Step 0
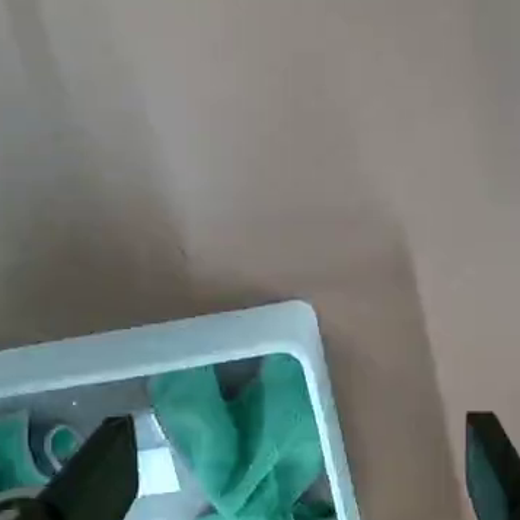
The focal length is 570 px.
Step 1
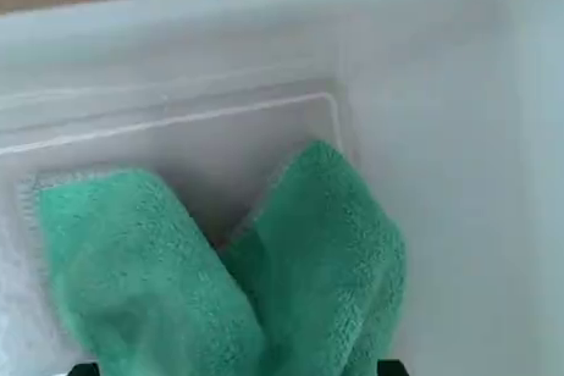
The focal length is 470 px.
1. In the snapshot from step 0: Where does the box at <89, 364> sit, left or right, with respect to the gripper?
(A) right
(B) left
(B)
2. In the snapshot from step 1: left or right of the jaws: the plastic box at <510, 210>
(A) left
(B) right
(B)
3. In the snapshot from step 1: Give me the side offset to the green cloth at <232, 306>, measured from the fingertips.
Left by 3mm
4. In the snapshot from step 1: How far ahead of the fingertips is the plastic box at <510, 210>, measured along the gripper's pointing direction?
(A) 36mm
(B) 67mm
(B)
